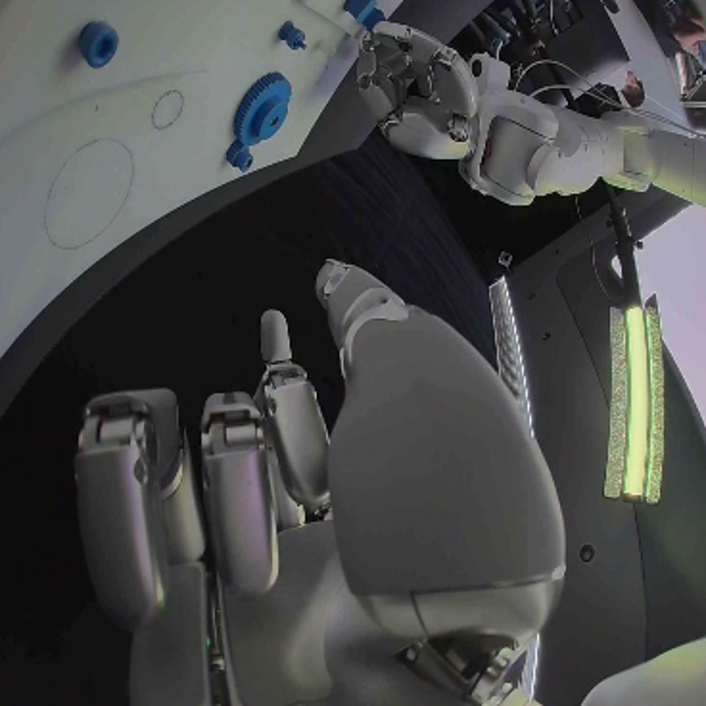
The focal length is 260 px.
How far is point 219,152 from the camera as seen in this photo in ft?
0.640

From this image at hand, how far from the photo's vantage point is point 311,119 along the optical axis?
0.304m

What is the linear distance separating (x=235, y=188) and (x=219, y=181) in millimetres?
78

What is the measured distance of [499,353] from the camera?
7.583 ft

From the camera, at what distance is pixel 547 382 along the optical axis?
5.866 ft

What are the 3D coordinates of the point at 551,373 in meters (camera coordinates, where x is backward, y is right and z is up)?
(-1.794, 1.670, -0.118)

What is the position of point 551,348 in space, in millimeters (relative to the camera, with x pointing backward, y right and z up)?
(-1882, 1747, 52)

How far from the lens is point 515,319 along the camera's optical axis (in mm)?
2347

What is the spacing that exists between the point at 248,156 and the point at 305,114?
0.391 feet

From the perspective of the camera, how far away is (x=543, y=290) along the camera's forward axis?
2.198 meters

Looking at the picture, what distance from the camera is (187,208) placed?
0.236m

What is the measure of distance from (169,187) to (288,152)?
21.6cm

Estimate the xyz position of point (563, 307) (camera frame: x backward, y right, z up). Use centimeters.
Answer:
(-194.1, 196.5, 36.0)

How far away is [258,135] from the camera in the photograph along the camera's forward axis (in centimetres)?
19.8

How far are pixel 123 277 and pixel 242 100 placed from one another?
0.179 metres

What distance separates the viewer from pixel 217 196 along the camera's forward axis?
0.915 feet
